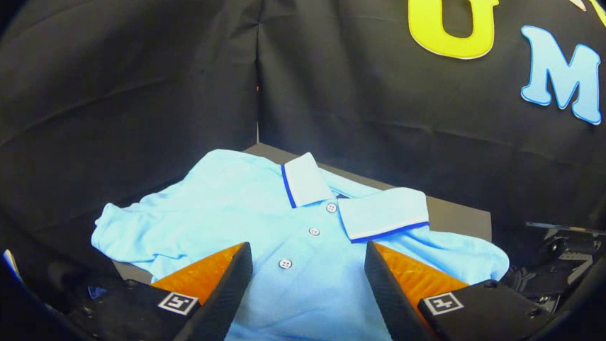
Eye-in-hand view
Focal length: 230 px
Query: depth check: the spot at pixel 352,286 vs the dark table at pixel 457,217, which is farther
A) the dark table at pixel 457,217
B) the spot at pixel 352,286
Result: A
